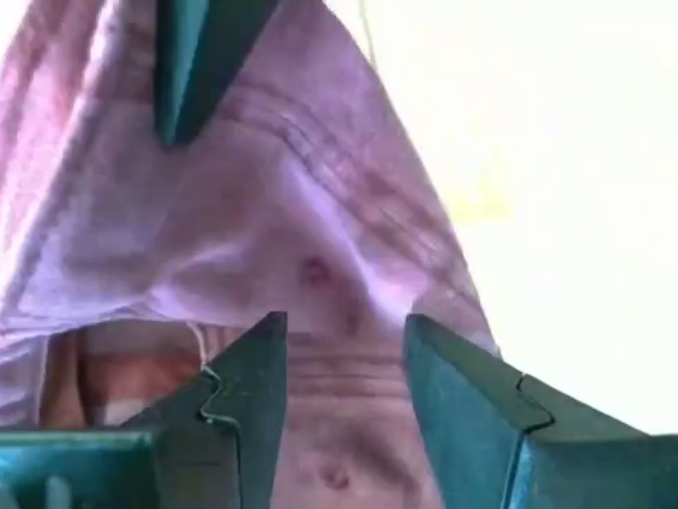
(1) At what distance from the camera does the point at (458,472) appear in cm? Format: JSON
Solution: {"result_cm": 7.9}
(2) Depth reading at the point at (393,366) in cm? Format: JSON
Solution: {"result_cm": 14.5}
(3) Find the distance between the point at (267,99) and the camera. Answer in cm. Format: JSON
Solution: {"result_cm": 10.7}
